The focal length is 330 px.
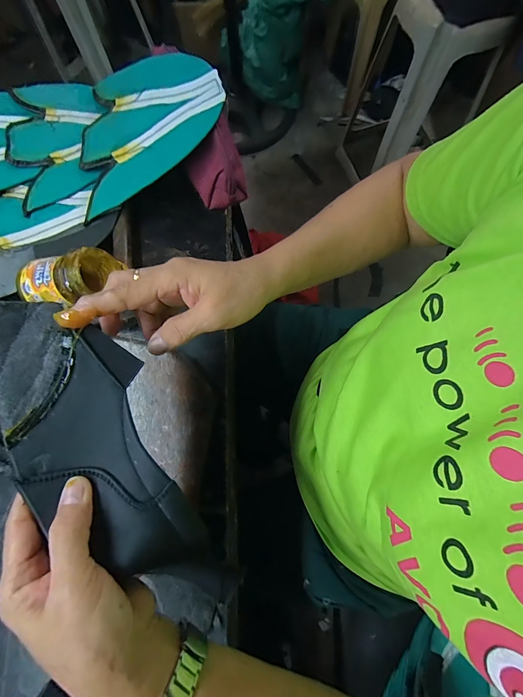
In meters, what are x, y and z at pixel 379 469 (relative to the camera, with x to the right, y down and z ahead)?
(0.094, 0.097, 0.262)

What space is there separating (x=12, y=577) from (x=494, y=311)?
31.5 centimetres

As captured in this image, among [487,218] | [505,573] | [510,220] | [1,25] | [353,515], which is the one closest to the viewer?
[505,573]

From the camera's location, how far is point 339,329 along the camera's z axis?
1.451 ft

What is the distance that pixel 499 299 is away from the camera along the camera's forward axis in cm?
18.4

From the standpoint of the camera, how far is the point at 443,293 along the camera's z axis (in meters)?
0.218

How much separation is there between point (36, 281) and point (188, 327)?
0.672ft

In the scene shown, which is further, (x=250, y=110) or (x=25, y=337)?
(x=250, y=110)

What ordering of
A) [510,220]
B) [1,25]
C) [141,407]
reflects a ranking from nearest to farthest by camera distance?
[510,220] < [141,407] < [1,25]

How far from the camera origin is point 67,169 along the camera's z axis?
41.7cm

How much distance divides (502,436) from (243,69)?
5.206ft

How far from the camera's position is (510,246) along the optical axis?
186 mm

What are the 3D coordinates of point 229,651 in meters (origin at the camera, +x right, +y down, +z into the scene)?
(-0.023, 0.213, 0.230)

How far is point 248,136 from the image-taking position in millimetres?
1359

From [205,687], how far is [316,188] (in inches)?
52.80

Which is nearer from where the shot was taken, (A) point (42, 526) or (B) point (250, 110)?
(A) point (42, 526)

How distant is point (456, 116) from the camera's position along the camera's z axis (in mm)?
1284

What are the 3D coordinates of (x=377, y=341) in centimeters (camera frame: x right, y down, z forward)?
(9.6, -0.6, 27.0)

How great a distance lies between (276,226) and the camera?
114.1cm

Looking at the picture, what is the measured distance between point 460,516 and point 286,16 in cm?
145.4

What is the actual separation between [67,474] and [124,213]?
328 mm

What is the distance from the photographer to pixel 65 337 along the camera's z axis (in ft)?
0.765

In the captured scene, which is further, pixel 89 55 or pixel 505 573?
pixel 89 55
